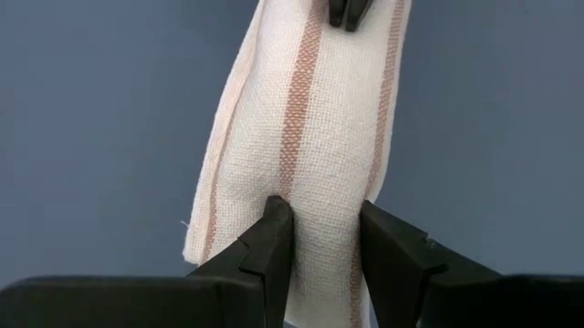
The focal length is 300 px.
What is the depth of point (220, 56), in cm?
13.3
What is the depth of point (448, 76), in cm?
15.3
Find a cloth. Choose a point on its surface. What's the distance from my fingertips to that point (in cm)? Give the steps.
Where the fingertips would meet: at (322, 219), depth: about 11.0 cm
Cloth: at (298, 146), depth: about 9.6 cm
Forward = object depth - fingertip depth = 9.6 - 11.0 = -1.4 cm
Right of the fingertips: about -0.9 cm
Down from the fingertips: about -2.6 cm
Total distance = sqrt(forward^2 + right^2 + down^2) = sqrt((-1.4)^2 + (-0.9)^2 + (-2.6)^2) = 3.1 cm
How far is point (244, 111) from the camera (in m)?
0.10
